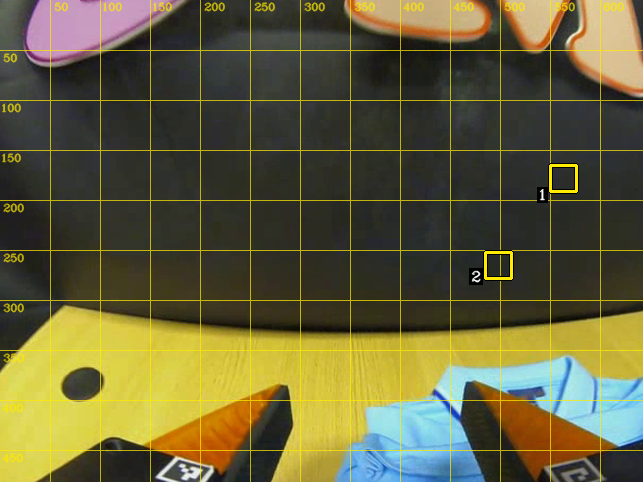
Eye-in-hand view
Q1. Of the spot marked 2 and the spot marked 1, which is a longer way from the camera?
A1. The spot marked 2.

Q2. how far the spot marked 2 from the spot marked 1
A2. About 4.6 inches.

